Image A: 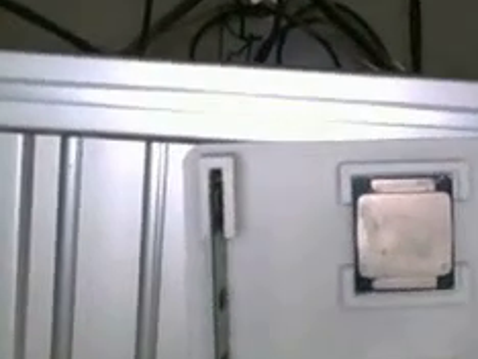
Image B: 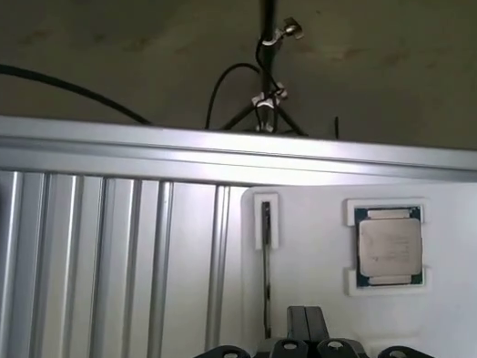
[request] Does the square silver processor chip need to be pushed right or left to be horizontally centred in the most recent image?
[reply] left
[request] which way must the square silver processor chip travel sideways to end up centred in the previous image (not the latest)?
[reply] left
